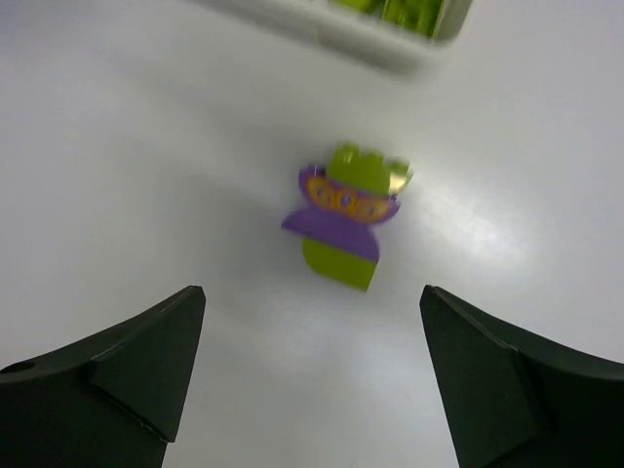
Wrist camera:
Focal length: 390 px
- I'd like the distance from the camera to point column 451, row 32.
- 18.8 centimeters from the camera.
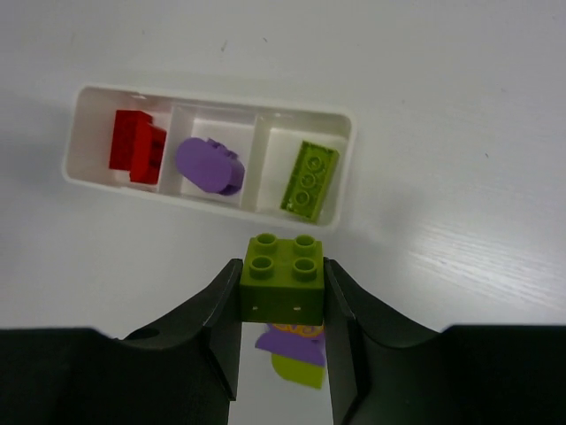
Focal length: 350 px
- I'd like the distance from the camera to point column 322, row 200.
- 30.1 centimeters from the camera.
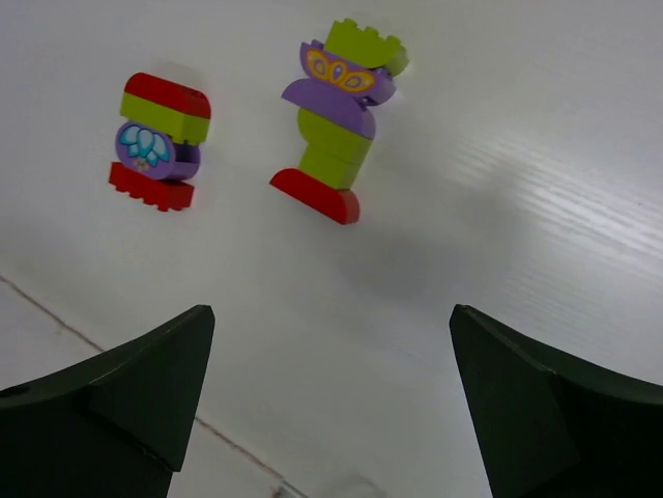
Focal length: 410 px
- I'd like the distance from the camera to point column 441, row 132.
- 27.2 centimeters from the camera.
